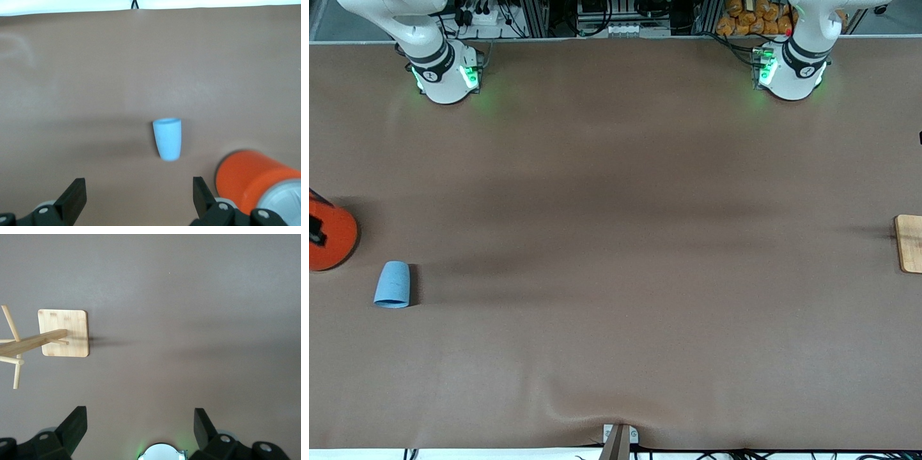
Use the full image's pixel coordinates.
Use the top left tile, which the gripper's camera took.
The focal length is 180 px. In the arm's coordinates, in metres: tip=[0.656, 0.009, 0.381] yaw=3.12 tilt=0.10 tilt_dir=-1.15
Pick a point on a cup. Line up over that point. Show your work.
Cup: at (167, 139)
Where the gripper would land: (152, 130)
Offset right in the image ≈ 0.042 m
Offset up in the image ≈ -0.016 m
Image right, in the arm's axes = (cos(yaw), sin(yaw)) = (cos(3.12), sin(3.12)) = (-1.000, 0.022)
Image up, in the arm's axes = (-sin(yaw), cos(yaw)) = (-0.022, -1.000)
Move = offset right × image right + offset up × image up = 0.042 × (-1.000, 0.022) + (-0.016) × (-0.022, -1.000) = (-0.042, 0.017) m
Goal = tip + move = (0.656, 0.009) + (-0.042, 0.017) = (0.614, 0.026) m
Distance to move = √((-0.042)² + 0.017²) = 0.045 m
Lined up before moving (within 0.02 m)? 0.045 ≥ 0.02, so no
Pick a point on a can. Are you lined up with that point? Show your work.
Can: at (249, 179)
Where the gripper would land: (152, 130)
Offset right in the image ≈ 0.216 m
Offset up in the image ≈ -0.091 m
Image right, in the arm's axes = (cos(yaw), sin(yaw)) = (cos(3.12), sin(3.12)) = (-1.000, 0.022)
Image up, in the arm's axes = (-sin(yaw), cos(yaw)) = (-0.022, -1.000)
Move = offset right × image right + offset up × image up = 0.216 × (-1.000, 0.022) + (-0.091) × (-0.022, -1.000) = (-0.214, 0.096) m
Goal = tip + move = (0.656, 0.009) + (-0.214, 0.096) = (0.442, 0.105) m
Distance to move = √((-0.214)² + 0.096²) = 0.235 m
Lined up (within 0.02 m)? 0.235 ≥ 0.02, so no
